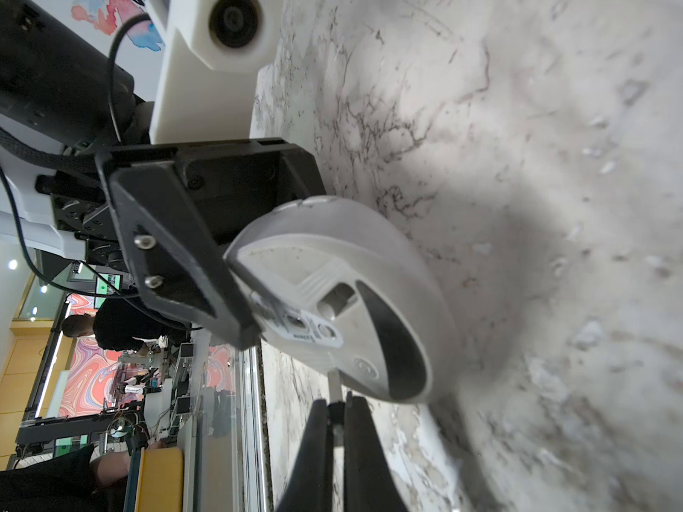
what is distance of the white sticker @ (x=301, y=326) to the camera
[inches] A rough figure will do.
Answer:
4
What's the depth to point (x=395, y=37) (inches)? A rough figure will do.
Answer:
5
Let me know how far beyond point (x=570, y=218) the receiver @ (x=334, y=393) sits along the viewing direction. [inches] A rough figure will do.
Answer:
1
